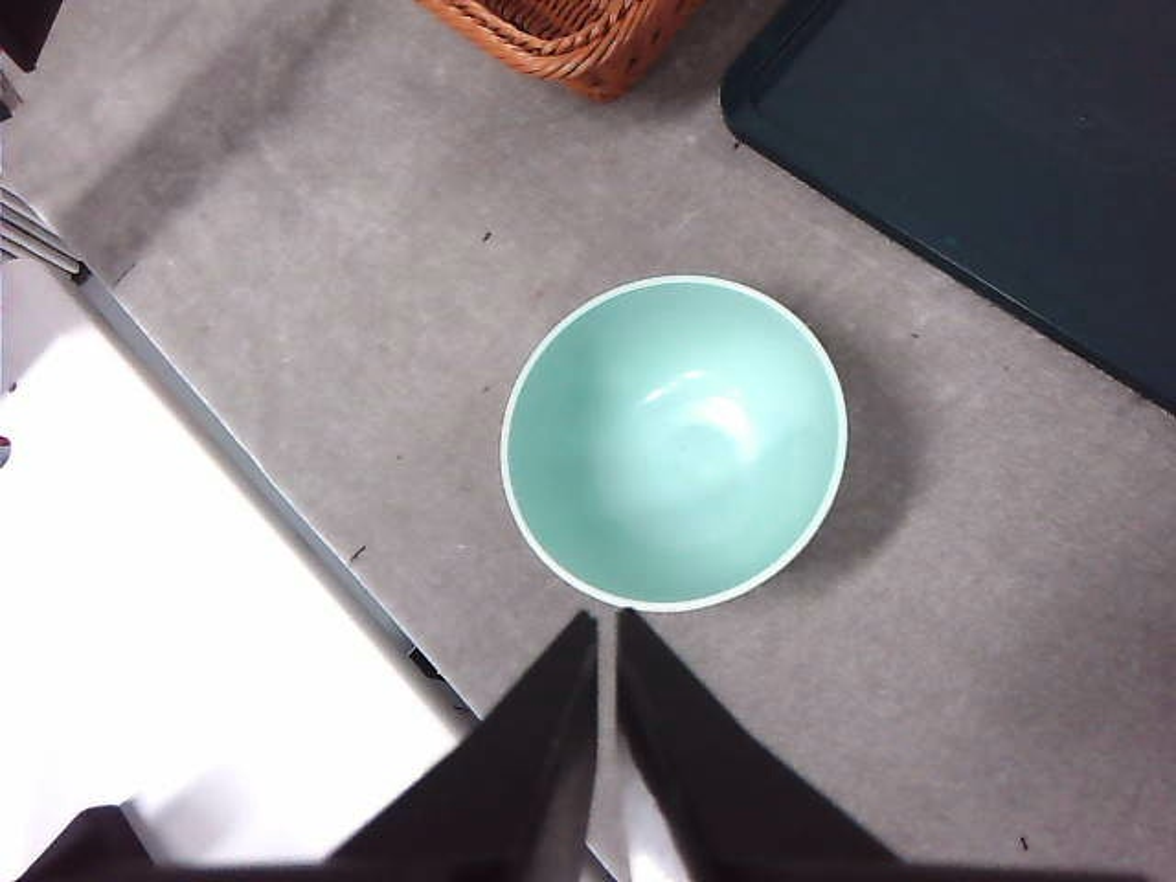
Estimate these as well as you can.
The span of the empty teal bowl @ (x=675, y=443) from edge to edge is 0.11 metres.
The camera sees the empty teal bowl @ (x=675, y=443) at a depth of 0.34 metres.
